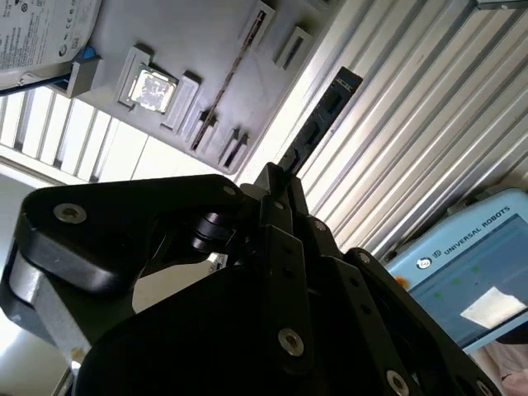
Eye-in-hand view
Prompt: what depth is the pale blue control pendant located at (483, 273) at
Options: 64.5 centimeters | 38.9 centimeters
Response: 38.9 centimeters

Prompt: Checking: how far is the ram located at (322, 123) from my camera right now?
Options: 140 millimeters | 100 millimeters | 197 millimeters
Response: 140 millimeters

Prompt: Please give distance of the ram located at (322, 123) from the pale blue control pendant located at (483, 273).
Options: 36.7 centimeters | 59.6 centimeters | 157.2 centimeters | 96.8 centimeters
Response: 36.7 centimeters

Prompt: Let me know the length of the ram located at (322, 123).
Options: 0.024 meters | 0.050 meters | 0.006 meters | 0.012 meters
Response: 0.050 meters

